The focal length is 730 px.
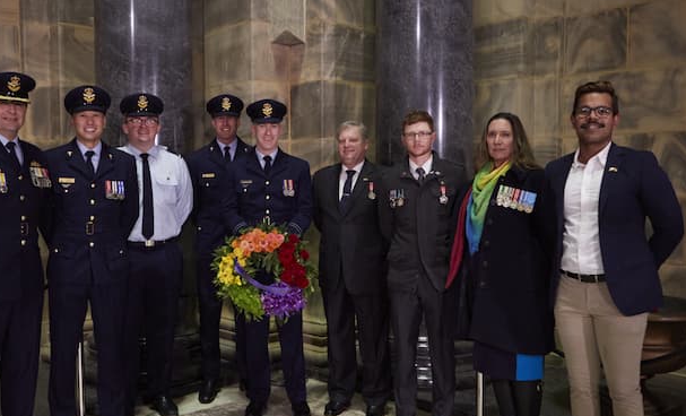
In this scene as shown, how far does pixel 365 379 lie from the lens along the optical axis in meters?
4.98

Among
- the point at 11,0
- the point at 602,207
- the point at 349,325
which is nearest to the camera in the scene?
the point at 602,207

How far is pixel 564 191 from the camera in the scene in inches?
148

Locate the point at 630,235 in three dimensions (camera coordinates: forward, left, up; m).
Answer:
(3.56, -1.37, -0.13)

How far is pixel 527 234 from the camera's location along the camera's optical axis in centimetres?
395

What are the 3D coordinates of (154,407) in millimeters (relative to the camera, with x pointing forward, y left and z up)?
(5053, 1333, -1409)

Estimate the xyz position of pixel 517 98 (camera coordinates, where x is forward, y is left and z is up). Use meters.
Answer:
(6.60, -1.54, 0.97)

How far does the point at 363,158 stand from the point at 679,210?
6.90 ft

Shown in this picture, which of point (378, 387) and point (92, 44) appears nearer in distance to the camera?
point (378, 387)

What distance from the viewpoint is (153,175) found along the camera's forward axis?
4.84 metres

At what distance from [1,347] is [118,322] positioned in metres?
0.71

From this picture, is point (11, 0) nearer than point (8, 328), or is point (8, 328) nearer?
point (8, 328)

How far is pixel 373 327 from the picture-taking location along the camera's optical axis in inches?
194

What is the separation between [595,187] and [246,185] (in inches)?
93.7

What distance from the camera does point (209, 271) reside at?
517cm

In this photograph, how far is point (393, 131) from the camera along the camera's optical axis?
5.63 metres

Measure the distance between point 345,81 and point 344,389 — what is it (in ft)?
9.25

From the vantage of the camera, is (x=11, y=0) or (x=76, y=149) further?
(x=11, y=0)

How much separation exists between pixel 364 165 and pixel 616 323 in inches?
80.0

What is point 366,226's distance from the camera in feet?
16.0

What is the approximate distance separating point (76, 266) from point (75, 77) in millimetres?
2838

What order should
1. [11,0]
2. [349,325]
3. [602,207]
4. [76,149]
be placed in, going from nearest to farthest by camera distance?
[602,207]
[76,149]
[349,325]
[11,0]

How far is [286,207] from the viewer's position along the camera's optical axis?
16.8 feet
